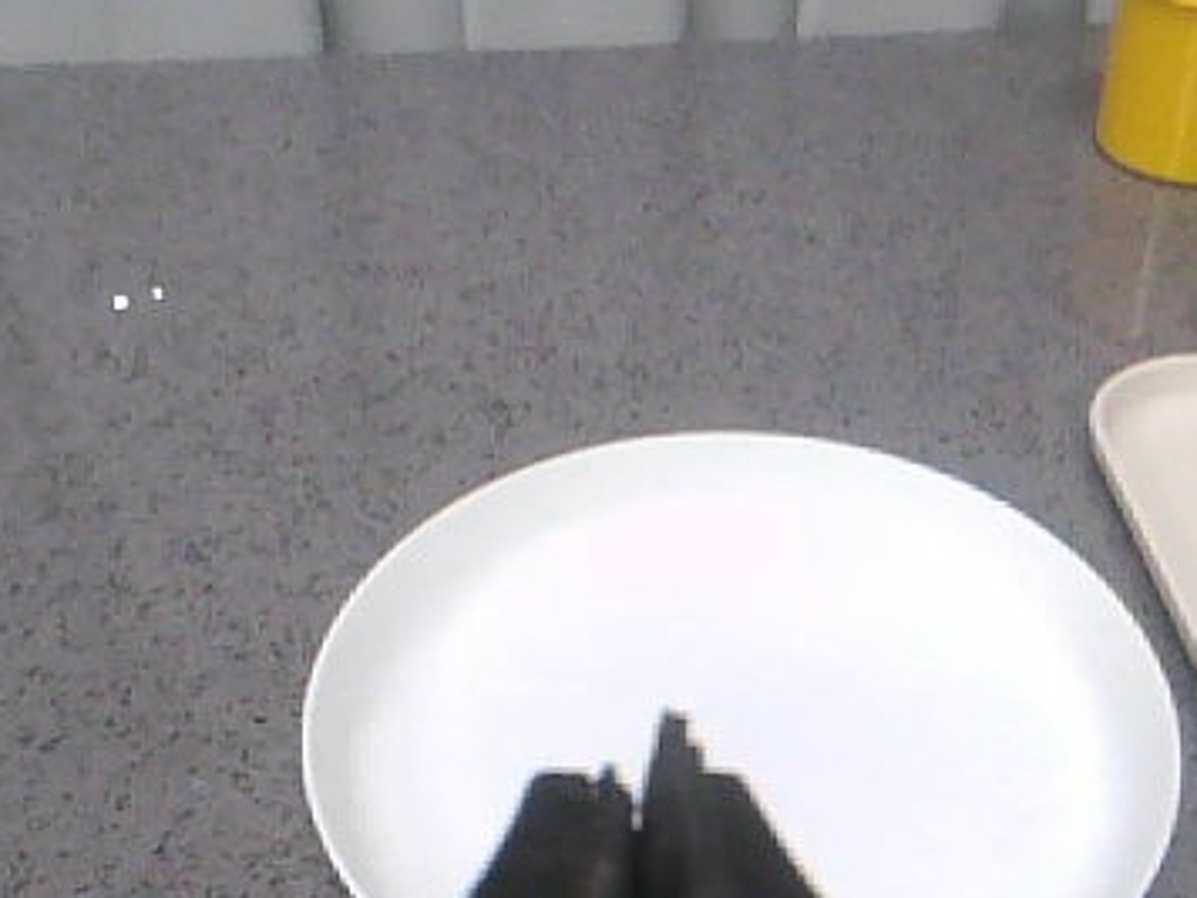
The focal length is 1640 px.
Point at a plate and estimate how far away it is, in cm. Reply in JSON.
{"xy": [929, 691], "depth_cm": 38.3}
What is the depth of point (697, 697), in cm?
38.0
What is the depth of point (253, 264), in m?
0.540
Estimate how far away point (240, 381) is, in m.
0.487
